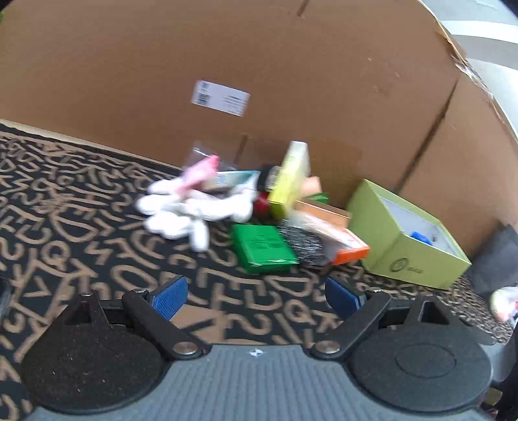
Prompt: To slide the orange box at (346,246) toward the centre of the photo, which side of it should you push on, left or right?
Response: Right

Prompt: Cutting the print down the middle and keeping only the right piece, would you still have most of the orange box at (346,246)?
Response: Yes

